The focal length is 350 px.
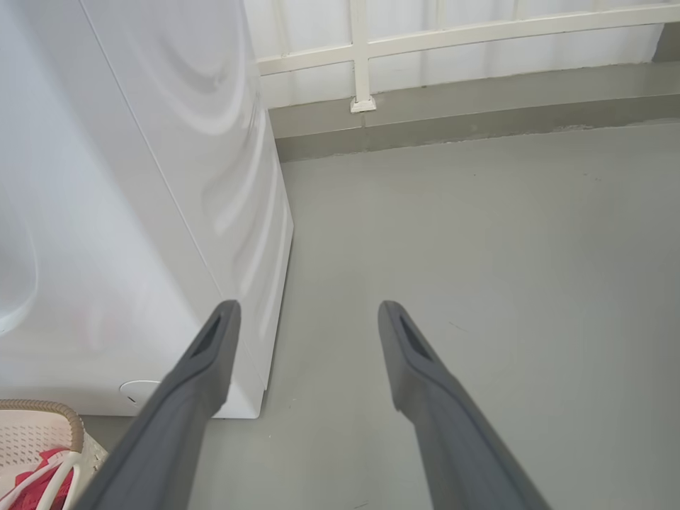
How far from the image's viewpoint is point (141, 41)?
21.8 centimetres

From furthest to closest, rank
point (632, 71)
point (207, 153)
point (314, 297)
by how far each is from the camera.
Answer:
point (632, 71) > point (314, 297) > point (207, 153)

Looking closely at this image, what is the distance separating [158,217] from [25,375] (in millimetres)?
319

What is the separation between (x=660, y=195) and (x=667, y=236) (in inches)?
4.74

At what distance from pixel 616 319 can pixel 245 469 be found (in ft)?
1.68

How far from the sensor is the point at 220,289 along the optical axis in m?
0.33

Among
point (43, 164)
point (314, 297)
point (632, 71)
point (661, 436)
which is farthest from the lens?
point (632, 71)

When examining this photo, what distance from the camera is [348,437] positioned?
0.41 metres

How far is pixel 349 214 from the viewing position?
735mm

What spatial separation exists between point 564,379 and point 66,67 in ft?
1.81

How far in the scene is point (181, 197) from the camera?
0.864 feet

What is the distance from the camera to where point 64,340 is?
30.1 centimetres

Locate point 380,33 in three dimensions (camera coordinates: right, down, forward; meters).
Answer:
(0.097, -0.535, 0.843)

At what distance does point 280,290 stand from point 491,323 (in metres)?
0.31

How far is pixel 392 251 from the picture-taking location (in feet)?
2.10

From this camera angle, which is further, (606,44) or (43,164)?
(606,44)

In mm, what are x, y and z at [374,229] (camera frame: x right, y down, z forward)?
(65, -49, 692)

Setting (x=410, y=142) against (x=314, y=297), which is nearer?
(x=314, y=297)

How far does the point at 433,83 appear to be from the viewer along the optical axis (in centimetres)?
99.8

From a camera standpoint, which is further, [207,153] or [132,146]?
[207,153]

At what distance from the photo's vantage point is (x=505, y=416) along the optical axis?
41.6cm

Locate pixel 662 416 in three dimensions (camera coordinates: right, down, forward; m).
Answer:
(0.347, 0.174, 0.400)

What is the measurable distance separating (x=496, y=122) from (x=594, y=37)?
380 mm
